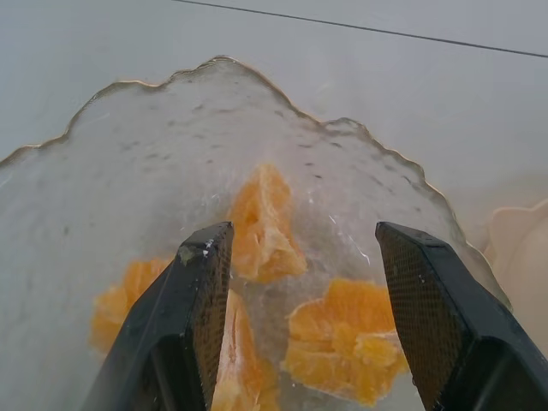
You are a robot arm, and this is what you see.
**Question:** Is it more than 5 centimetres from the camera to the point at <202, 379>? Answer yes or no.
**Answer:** yes

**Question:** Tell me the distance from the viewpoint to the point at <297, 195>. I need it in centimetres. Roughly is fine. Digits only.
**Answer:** 17

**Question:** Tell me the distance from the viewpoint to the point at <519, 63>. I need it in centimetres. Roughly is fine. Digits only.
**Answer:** 21

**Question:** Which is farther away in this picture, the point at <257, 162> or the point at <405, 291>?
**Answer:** point at <257, 162>

